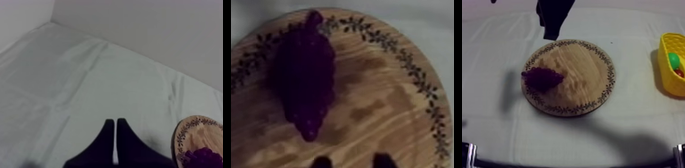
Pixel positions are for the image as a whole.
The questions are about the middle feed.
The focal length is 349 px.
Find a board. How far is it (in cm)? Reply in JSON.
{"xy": [387, 122], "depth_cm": 40.7}
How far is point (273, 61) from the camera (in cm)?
36.1
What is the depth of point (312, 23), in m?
0.343
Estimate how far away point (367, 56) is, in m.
0.398
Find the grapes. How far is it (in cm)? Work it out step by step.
Position in the image: (305, 82)
Opposite edges: (299, 132), (303, 21)
Span in the image = sqrt((303 - 299)^2 + (132 - 21)^2) = 111 px
Real span ≈ 11.3 cm
Depth = focal length * real span / span in the image = 349 * 11.3 / 111 = 35.5 cm
